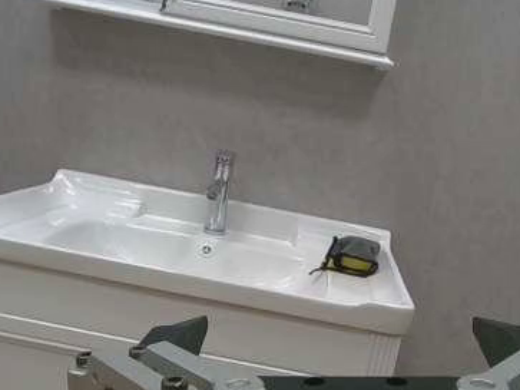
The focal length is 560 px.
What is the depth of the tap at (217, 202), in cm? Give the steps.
True span ≈ 19.7 cm
Edges: (213, 234), (224, 149)
Span in pixels = √((224 - 213)² + (234 - 149)²) = 86 px
Depth = focal length × true span / span in pixels = 560 × 19.7 / 86 = 128.3 cm
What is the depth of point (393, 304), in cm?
89.0
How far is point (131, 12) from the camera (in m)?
1.166
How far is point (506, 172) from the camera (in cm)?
131.3
